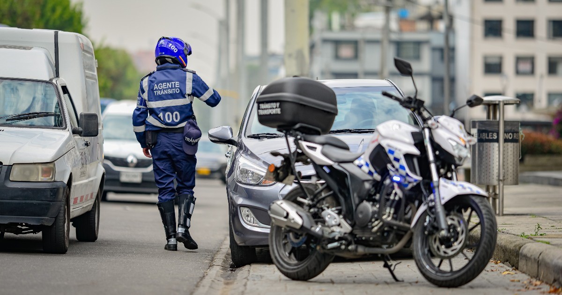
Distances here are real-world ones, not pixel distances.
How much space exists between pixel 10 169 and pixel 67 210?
2.55 feet

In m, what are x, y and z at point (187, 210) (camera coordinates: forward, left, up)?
(9.15, 0.94, -0.63)

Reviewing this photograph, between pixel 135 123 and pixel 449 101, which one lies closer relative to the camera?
pixel 135 123

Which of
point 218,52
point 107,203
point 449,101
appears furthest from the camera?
point 218,52

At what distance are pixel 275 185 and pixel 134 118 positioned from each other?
193 cm

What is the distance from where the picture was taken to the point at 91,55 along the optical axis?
11266 millimetres

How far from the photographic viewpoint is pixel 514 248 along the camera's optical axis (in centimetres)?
741

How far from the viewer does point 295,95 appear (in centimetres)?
689

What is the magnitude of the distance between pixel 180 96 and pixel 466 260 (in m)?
3.76

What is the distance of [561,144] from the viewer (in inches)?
1225

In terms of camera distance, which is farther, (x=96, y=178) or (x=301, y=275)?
(x=96, y=178)

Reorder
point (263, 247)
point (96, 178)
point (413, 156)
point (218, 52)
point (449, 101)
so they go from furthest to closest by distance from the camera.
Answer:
point (218, 52)
point (449, 101)
point (96, 178)
point (263, 247)
point (413, 156)

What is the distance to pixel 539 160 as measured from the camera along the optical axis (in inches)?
1178

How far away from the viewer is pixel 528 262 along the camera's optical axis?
698 centimetres

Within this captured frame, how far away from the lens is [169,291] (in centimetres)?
644

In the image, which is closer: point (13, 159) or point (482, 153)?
point (13, 159)

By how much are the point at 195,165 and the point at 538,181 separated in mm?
16712

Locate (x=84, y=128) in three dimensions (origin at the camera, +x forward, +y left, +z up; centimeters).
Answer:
(928, 200, 20)

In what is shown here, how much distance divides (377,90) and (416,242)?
333 cm

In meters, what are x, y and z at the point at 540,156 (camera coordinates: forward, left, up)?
(30.28, -8.61, -0.30)

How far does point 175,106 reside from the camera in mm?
9023

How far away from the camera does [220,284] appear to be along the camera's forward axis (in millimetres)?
7172

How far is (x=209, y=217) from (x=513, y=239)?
8.86 m
